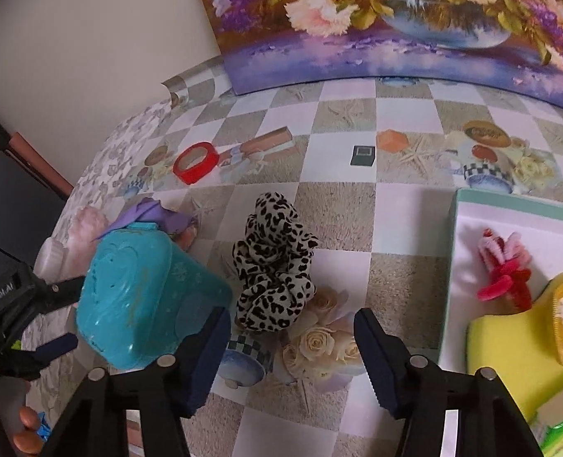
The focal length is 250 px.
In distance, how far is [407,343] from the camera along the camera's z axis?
5.09 inches

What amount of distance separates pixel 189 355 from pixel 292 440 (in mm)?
110

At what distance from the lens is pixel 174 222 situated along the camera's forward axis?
0.20m

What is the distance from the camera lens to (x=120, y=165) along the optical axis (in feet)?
1.33

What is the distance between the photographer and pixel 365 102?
0.806 ft

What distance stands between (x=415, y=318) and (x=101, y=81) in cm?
80.8

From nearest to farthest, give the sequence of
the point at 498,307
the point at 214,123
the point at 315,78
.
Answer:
the point at 498,307 → the point at 315,78 → the point at 214,123

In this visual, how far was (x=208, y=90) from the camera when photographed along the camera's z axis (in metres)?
0.40

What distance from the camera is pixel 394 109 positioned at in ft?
0.74

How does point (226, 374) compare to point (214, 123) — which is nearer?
point (226, 374)

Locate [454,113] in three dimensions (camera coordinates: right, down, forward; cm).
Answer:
(17.6, -12.2, 19.8)

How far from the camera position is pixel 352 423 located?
11.6cm

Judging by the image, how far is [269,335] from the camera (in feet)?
0.54

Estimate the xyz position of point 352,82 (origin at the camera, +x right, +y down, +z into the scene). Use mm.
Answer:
(87, -187, 274)

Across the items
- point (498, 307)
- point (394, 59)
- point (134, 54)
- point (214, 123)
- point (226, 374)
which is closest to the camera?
point (498, 307)

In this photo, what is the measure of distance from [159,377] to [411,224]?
6.86 inches

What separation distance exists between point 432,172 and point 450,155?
29 millimetres

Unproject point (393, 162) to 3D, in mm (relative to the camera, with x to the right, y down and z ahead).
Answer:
(94, -57, 196)

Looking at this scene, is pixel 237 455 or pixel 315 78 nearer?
pixel 237 455

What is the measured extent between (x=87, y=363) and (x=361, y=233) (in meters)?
0.34

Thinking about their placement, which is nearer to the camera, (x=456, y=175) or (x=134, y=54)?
(x=456, y=175)

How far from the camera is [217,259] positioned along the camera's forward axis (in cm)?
21.1

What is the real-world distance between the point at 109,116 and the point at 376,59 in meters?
0.73
